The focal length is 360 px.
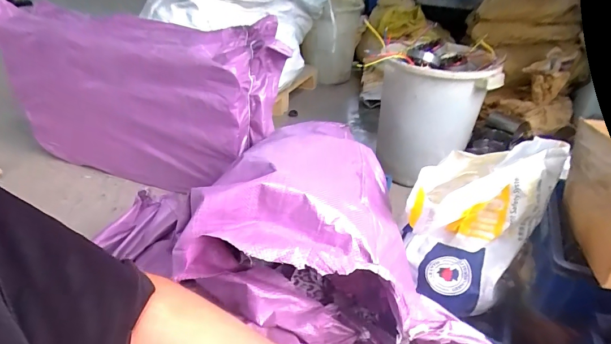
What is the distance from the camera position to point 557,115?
4.756 ft

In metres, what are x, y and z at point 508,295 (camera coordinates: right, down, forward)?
(0.464, 0.282, 0.812)

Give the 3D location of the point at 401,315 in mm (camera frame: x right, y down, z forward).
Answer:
(124, 185, 456)

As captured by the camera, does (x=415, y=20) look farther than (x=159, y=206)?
Yes

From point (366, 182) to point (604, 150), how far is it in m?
0.409

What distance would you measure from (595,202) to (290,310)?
52.8 centimetres

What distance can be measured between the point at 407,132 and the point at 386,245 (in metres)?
0.819

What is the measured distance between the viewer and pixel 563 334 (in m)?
0.720

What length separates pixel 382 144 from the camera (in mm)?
1509

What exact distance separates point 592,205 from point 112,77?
1274 mm

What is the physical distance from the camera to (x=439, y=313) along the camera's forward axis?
510 mm

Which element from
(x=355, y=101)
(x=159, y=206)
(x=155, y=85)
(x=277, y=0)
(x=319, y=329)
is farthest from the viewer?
(x=355, y=101)

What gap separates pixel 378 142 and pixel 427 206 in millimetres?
927

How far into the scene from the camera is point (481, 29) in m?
1.682

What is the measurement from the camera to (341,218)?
0.538 metres

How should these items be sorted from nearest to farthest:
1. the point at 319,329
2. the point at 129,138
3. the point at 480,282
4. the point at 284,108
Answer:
the point at 319,329
the point at 480,282
the point at 129,138
the point at 284,108

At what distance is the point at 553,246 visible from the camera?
64.6 cm

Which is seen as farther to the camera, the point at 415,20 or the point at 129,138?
the point at 415,20

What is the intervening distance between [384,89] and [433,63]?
0.195 metres

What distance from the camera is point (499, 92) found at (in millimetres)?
1528

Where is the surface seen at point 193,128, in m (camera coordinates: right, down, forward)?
(-0.349, -0.137, 1.110)

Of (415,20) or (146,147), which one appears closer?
(146,147)

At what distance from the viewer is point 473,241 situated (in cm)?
71.6
